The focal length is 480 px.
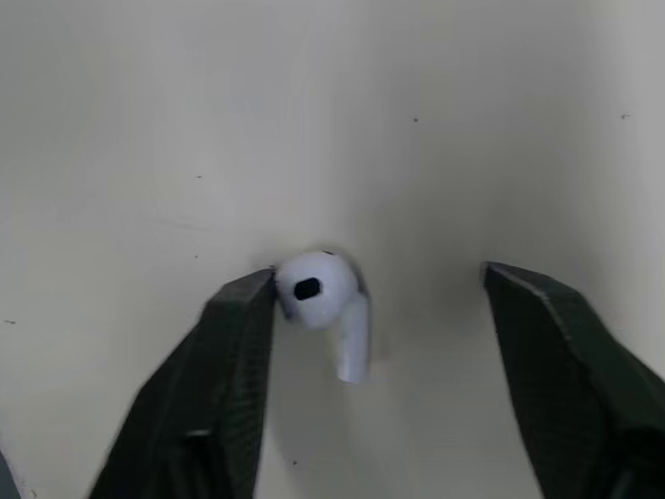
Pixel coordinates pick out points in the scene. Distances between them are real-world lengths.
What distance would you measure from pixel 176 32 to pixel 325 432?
8.8cm

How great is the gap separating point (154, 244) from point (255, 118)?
33 mm

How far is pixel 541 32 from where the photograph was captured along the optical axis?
89 mm

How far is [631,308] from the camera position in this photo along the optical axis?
100mm

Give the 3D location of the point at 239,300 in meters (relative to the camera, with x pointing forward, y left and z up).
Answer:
(0.085, 0.016, -0.009)

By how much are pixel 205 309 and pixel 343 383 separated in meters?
0.037

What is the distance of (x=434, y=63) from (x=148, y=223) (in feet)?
0.214

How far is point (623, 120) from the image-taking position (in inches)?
3.62

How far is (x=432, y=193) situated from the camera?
3.78 inches

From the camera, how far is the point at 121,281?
0.333 ft

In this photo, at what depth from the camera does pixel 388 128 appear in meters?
0.093

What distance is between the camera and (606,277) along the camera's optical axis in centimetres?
9.9

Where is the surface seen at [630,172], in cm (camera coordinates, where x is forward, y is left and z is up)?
(9.4, -6.0, 1.5)

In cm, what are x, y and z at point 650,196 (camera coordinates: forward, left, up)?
(9.5, -6.5, 1.1)

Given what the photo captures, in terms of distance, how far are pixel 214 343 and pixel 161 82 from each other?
0.174ft

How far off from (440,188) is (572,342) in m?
0.040

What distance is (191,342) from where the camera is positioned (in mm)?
73

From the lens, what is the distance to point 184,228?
99 millimetres
